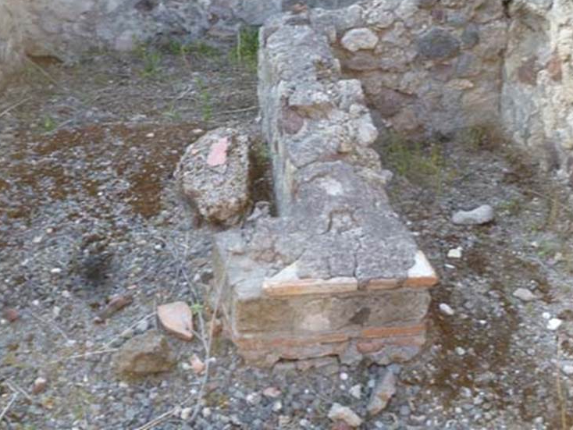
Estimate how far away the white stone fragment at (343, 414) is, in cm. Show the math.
Endpoints: (327, 417), (360, 417)
Actual size ≈ 8.6 cm
Size in the image = 360 − 327 = 33 px
Focal length ≈ 740 px
Distance = focal length × actual size ÷ size in the image = 740 × 8.6 ÷ 33 = 192.8 cm
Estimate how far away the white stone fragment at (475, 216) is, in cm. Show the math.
Endpoints: (452, 222), (494, 211)
Actual size ≈ 15.8 cm
Size in the image = √((494 − 452)² + (222 − 211)²) = 43 px
Distance = focal length × actual size ÷ size in the image = 740 × 15.8 ÷ 43 = 271.9 cm
